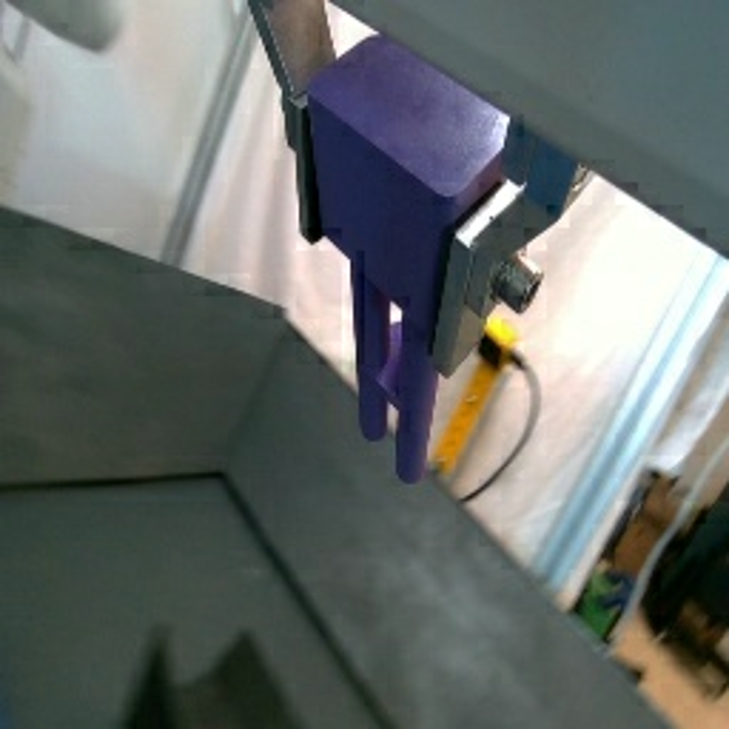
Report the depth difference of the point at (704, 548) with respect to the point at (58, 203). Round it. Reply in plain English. Around 281 cm deeper.
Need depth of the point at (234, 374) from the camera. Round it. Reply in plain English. It's roughly 65 cm from the lens.
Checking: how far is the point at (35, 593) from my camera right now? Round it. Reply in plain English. The point at (35, 593) sits about 36 cm away.
